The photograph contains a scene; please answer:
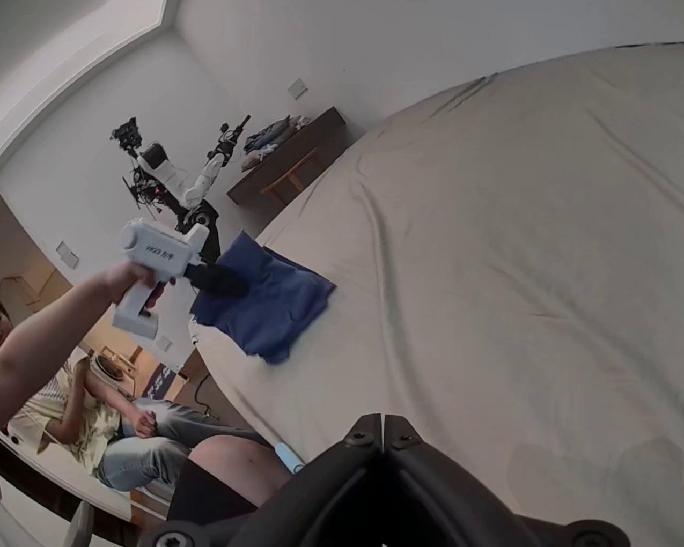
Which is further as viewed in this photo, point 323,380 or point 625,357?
point 323,380

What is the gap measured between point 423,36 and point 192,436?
5.712 ft

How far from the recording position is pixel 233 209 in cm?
241.6

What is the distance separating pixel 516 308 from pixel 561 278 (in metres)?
0.06

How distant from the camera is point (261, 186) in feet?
6.20

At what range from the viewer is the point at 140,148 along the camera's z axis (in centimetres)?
150.9

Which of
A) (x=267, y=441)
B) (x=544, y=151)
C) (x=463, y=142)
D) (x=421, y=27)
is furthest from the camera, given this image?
(x=421, y=27)

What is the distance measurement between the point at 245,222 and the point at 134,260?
2.17 m

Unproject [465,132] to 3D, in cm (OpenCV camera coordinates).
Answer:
(31.4, -37.9, 70.7)

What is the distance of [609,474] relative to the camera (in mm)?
116

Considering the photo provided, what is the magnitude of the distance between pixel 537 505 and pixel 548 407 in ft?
0.26

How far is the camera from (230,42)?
173.8 centimetres

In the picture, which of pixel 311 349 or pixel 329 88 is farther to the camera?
pixel 329 88

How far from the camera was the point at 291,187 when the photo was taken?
1.81 metres

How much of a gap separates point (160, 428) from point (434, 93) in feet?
5.69

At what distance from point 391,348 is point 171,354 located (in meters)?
2.34

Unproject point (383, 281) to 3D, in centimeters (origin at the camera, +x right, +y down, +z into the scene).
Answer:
(6.2, 1.1, 45.0)

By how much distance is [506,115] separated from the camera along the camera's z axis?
0.64m

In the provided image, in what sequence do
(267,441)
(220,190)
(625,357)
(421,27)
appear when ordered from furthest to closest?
1. (220,190)
2. (421,27)
3. (267,441)
4. (625,357)

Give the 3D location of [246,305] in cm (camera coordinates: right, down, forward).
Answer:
(-16.6, 5.3, 51.2)

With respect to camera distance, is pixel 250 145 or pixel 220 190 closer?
pixel 250 145

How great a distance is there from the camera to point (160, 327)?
2.08m

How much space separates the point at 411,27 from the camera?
1.09 metres
